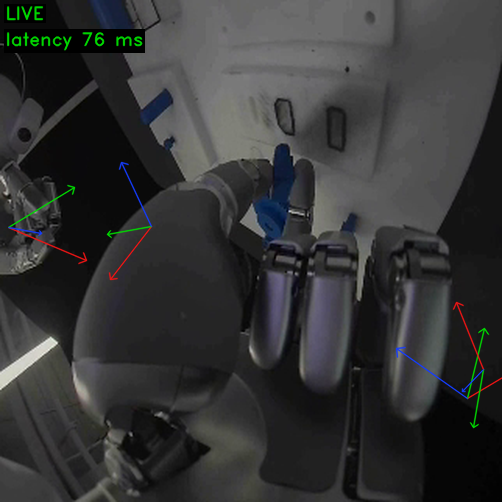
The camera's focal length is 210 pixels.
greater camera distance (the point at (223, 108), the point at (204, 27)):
The point at (223, 108).
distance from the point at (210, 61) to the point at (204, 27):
2.5 centimeters.
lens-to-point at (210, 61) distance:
13.9 centimeters.
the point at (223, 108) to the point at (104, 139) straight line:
127.7 centimeters.
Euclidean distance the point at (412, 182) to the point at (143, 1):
22.1 centimeters.
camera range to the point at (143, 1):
10.4 centimeters.
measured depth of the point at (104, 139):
101.6 centimeters.
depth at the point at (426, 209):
10.6 centimeters.
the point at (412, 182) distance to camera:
10.2 centimeters.
